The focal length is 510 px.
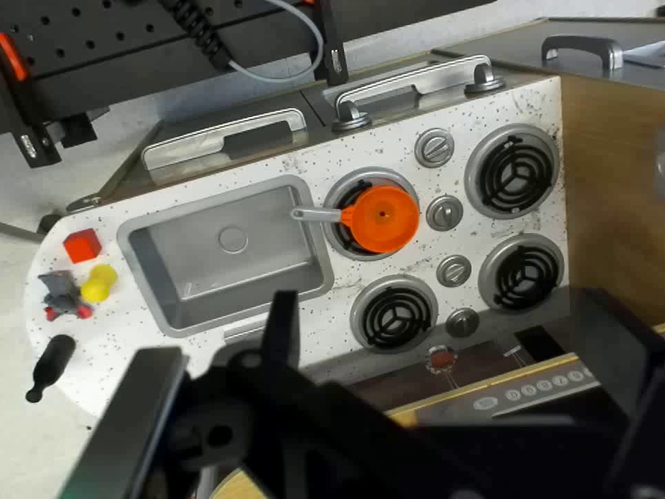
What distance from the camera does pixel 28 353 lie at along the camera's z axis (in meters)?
1.320

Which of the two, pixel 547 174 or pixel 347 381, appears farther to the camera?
pixel 347 381

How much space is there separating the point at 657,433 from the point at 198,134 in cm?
72.2

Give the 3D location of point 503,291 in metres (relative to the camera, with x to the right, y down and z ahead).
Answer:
(0.255, 0.062, 0.746)

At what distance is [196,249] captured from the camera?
739mm

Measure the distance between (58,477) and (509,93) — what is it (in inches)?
62.79

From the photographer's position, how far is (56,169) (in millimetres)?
1146

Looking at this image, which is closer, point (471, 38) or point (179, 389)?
point (179, 389)

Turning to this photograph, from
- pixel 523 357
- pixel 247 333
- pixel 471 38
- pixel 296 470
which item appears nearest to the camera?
pixel 296 470

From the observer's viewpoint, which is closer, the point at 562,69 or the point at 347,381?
the point at 562,69

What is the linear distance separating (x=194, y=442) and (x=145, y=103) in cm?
112.4

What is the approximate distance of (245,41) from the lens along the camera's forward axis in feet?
1.682

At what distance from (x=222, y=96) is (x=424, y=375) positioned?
75.0 cm

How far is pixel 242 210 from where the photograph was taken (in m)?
0.726

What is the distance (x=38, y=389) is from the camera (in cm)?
61.3

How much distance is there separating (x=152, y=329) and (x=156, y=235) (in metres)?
0.130

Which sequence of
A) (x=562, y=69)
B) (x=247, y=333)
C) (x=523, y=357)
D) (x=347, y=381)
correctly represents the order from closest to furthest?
(x=562, y=69)
(x=523, y=357)
(x=247, y=333)
(x=347, y=381)

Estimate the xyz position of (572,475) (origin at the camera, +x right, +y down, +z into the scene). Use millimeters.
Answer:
(39, 37, 82)

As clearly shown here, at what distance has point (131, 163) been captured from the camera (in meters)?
0.784

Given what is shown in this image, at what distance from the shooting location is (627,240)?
604 mm

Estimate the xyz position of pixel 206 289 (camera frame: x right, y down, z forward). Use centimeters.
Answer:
(-18.8, 5.9, 76.5)

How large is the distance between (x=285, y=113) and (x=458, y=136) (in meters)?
0.253

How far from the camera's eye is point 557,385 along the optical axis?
0.497 m
